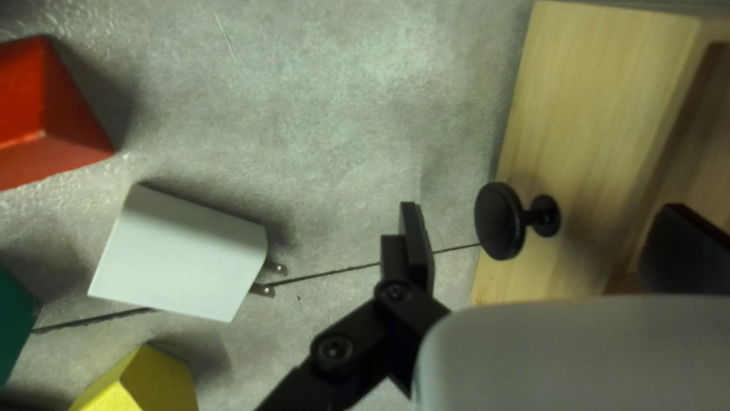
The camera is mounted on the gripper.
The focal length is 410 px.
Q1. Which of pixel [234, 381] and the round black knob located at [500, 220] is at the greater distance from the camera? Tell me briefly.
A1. Pixel [234, 381], I'd say.

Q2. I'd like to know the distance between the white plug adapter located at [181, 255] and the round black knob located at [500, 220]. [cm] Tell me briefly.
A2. ~12.2 cm

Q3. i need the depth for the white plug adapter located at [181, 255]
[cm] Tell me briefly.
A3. Looks like 14.6 cm.

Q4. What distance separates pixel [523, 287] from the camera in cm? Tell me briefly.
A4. The camera is 18.6 cm from pixel [523, 287].

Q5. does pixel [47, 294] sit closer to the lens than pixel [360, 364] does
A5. No.

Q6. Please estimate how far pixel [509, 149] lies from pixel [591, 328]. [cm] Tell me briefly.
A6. ~11.9 cm

